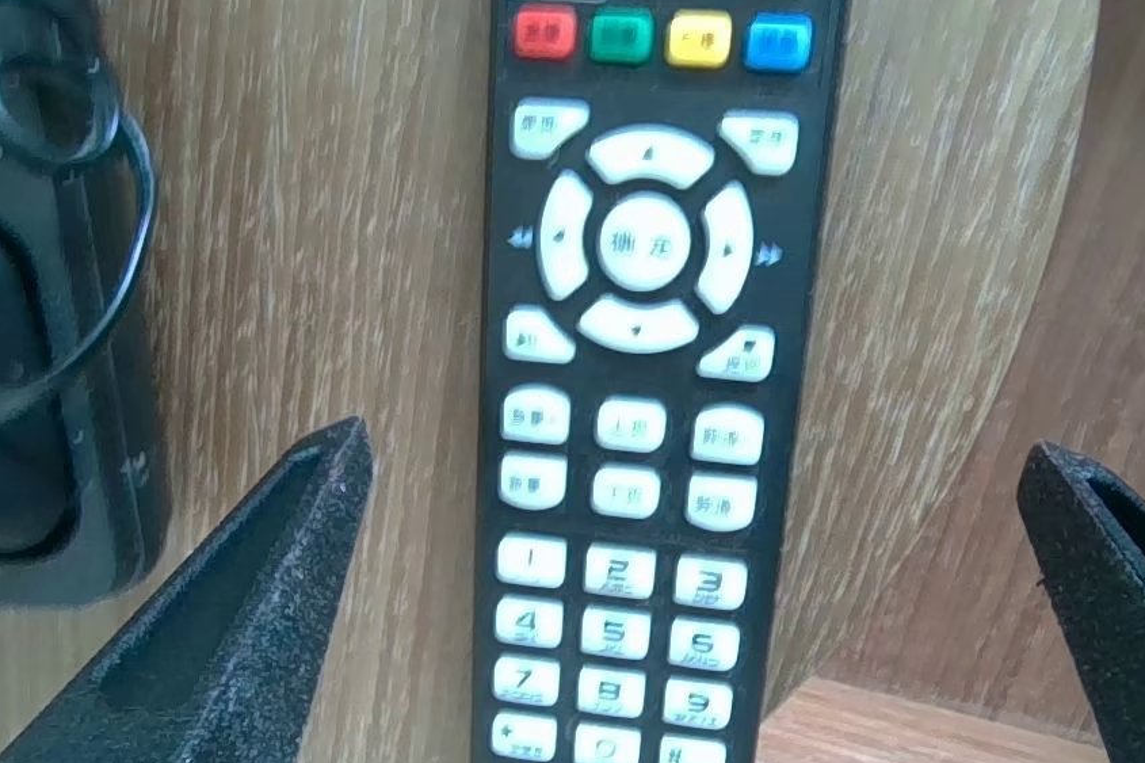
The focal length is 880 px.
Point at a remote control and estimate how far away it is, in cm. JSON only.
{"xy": [665, 86], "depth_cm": 12.2}
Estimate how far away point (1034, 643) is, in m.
0.27
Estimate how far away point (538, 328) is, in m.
0.13
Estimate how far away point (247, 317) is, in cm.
15.9
